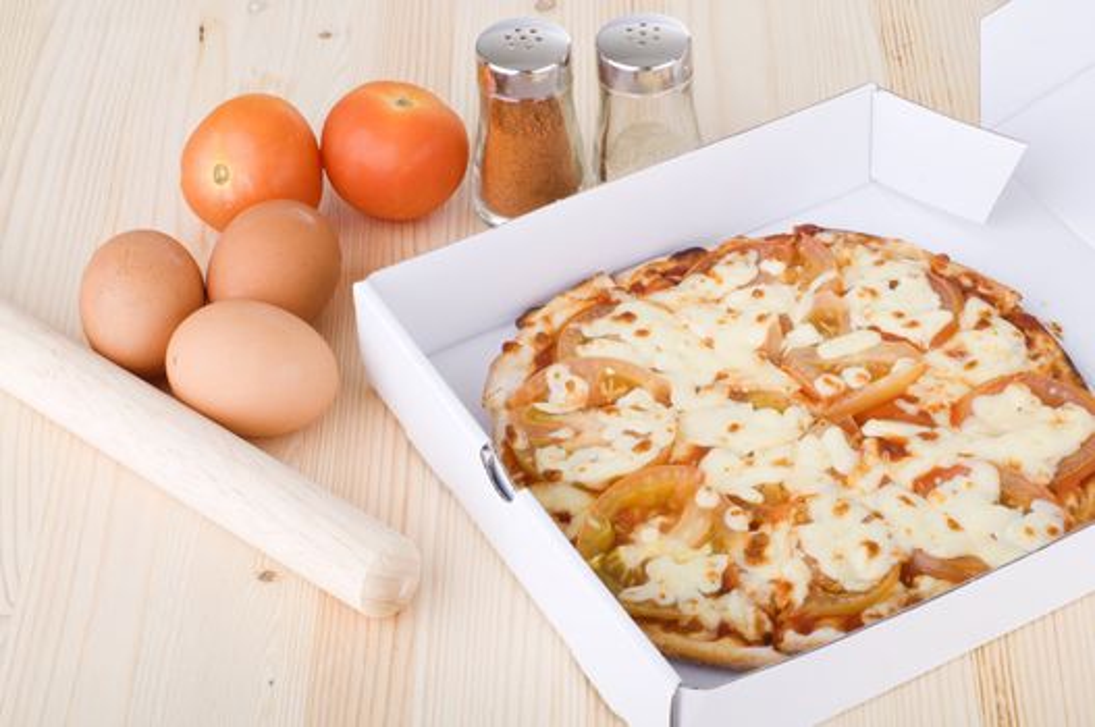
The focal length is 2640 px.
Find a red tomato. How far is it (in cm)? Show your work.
Position in the image: (393, 150)
Edge pixels: (325, 123), (462, 175)
Size in the image = √((462 − 325)² + (175 − 123)²) = 147 px
True size ≈ 5.5 cm
Depth = focal length × true size / size in the image = 2640 × 5.5 / 147 = 98.8 cm
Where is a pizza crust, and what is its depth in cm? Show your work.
Position in the image: (676, 271)
Edge pixels: (485, 404), (1075, 370)
Size in the image = √((1075 − 485)² + (404 − 370)²) = 591 px
True size ≈ 21.0 cm
Depth = focal length × true size / size in the image = 2640 × 21.0 / 591 = 93.8 cm
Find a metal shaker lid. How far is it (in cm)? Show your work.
Position in the image: (524, 59)
Edge pixels: (476, 55), (568, 63)
Size in the image = √((568 − 476)² + (63 − 55)²) = 92 px
True size ≈ 3.4 cm
Depth = focal length × true size / size in the image = 2640 × 3.4 / 92 = 97.6 cm
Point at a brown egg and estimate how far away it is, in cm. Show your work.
Position in the image: (252, 368)
Edge pixels: (169, 345), (337, 391)
Size in the image = √((337 − 169)² + (391 − 345)²) = 174 px
True size ≈ 6.0 cm
Depth = focal length × true size / size in the image = 2640 × 6.0 / 174 = 91.0 cm
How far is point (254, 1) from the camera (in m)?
1.147
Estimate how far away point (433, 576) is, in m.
0.892
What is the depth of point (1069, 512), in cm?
87.2
